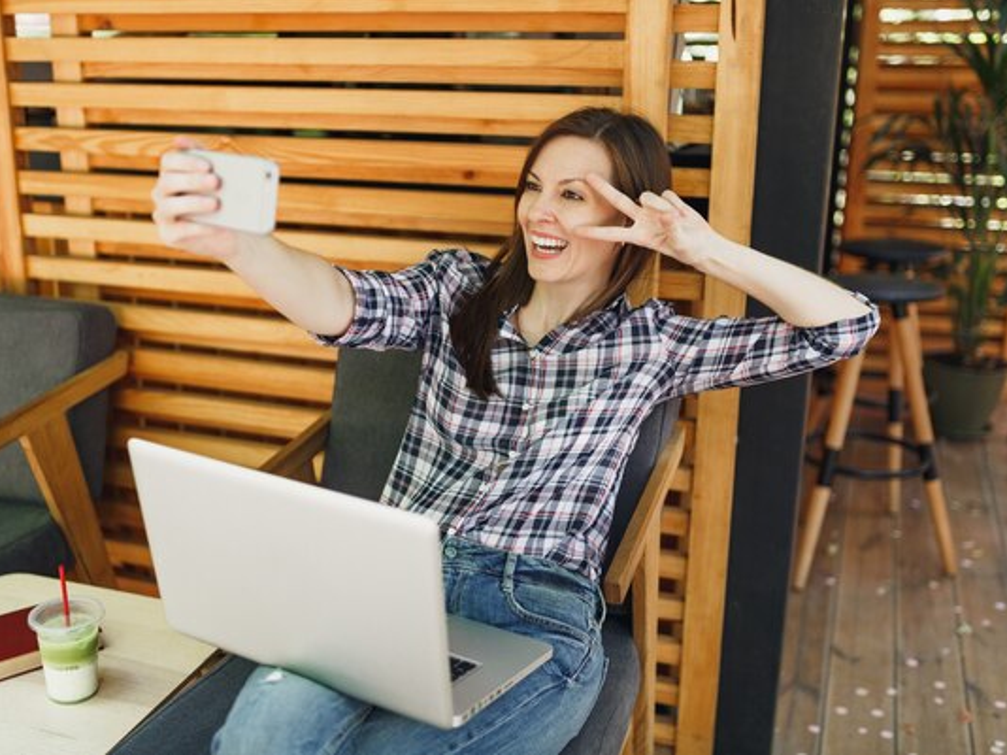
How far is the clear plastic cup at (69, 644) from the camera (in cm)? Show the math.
Endpoints: (72, 598), (71, 704)
True span ≈ 14.4 cm
Span in pixels = √((72 − 71)² + (704 − 598)²) = 106 px
Focal length ≈ 1220 px
Depth = focal length × true span ÷ span in pixels = 1220 × 14.4 ÷ 106 = 165.7 cm
